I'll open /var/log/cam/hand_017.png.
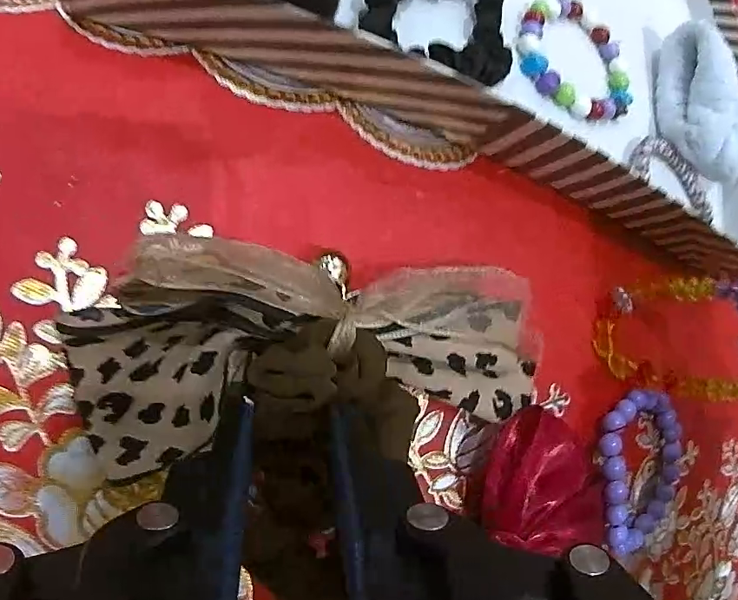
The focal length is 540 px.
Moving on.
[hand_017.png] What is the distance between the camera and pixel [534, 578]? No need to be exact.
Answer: The depth is 3 inches.
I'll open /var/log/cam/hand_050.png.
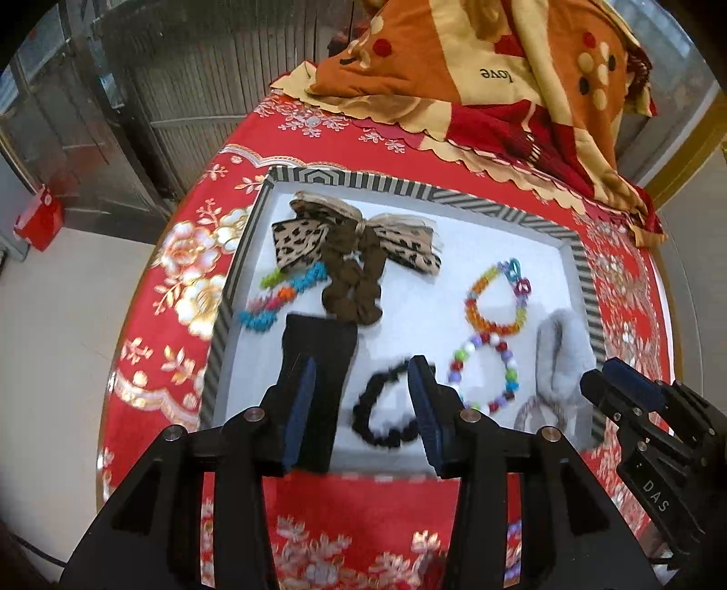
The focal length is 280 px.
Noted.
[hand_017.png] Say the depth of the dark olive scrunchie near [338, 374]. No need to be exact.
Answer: Somewhere near 5 inches.
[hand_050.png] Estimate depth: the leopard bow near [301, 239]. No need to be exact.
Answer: Its depth is about 9 inches.
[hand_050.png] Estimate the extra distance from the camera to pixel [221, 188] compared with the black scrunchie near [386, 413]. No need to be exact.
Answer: That's about 2 inches.
